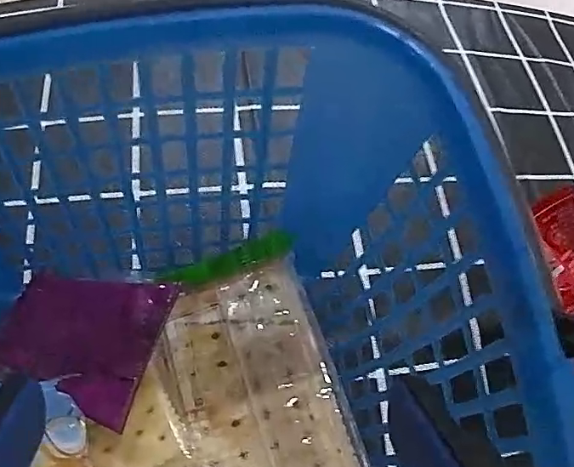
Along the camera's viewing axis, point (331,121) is 145mm out.
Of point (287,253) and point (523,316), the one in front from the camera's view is point (523,316).
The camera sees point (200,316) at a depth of 186mm.
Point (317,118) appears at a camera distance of 146mm.
